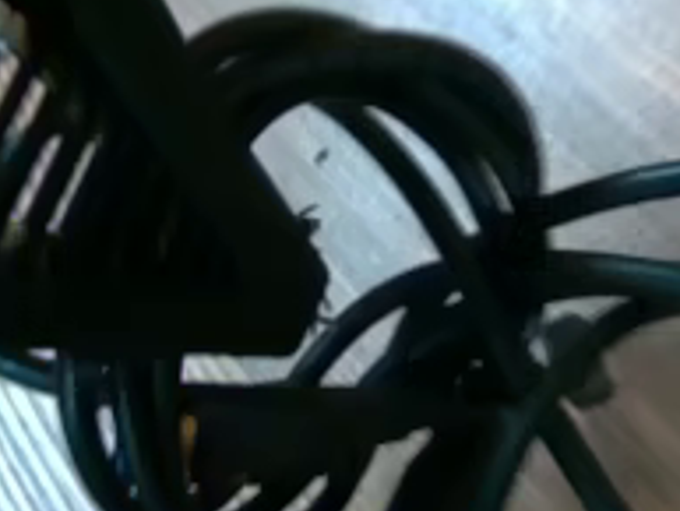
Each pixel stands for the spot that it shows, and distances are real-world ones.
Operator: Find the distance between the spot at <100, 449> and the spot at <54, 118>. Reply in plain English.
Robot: Close to 5.2 cm.
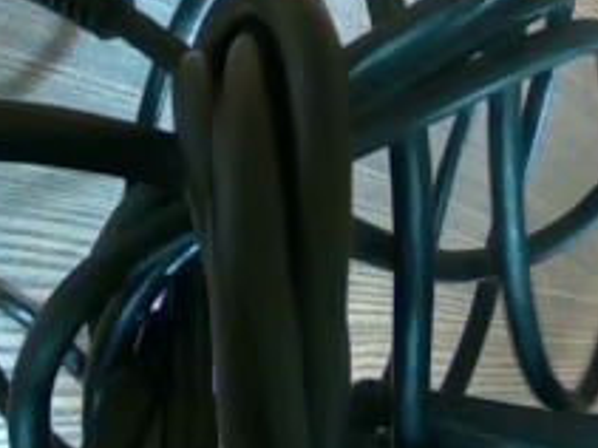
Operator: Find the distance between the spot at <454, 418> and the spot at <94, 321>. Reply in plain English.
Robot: Close to 5.7 cm.
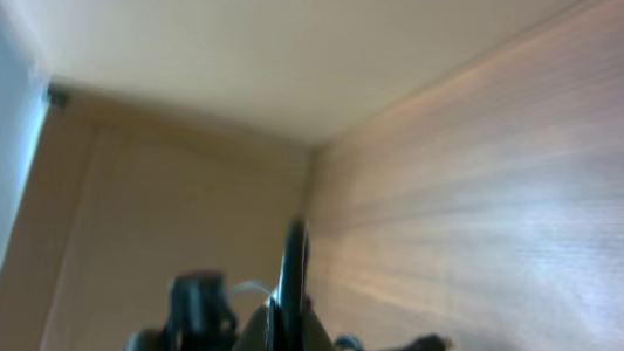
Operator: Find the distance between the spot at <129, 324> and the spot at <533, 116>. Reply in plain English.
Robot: Close to 98.5 cm.
